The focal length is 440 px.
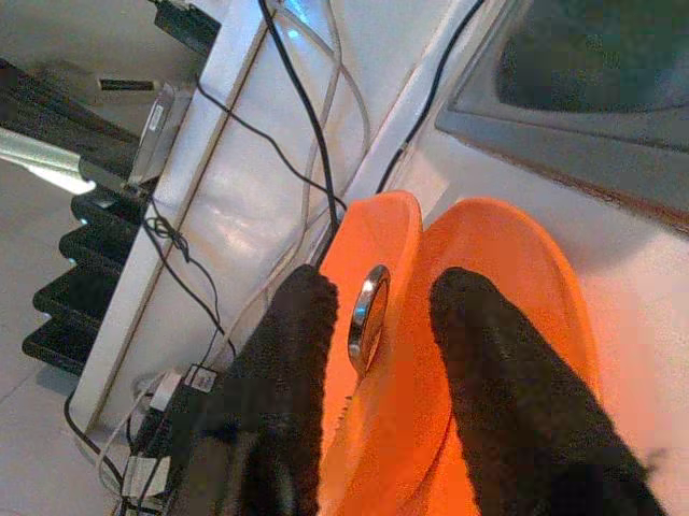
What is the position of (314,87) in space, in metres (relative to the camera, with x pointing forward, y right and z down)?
(0.471, -0.037, -0.189)

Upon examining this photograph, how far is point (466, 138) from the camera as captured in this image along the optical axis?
0.33 m

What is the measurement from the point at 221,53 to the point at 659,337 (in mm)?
470

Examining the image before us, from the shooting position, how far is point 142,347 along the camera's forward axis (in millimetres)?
614

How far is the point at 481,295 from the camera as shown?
8.4cm

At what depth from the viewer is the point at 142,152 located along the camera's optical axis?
455 mm

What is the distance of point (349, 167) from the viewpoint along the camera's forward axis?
0.51 meters

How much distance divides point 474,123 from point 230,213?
0.31 m

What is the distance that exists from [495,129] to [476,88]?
0.10 metres

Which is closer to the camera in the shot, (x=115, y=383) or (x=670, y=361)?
(x=670, y=361)

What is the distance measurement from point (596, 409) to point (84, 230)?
688mm

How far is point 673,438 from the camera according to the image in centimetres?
9.8

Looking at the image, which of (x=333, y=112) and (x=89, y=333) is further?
(x=89, y=333)

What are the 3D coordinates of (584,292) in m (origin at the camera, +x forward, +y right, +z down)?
(0.144, 0.079, 0.011)

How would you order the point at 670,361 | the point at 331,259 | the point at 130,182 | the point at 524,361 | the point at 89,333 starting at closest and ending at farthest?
the point at 524,361 < the point at 670,361 < the point at 331,259 < the point at 130,182 < the point at 89,333

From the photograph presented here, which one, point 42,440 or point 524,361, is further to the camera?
point 42,440

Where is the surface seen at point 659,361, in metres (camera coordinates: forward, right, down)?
(0.110, 0.079, 0.026)

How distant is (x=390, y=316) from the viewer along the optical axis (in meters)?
0.13

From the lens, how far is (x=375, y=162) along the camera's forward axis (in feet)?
1.65

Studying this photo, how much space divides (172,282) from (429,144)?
370mm

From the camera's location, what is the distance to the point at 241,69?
18.24 inches

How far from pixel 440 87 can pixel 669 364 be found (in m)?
0.42

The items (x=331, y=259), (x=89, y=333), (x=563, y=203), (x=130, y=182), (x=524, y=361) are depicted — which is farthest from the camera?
(x=89, y=333)
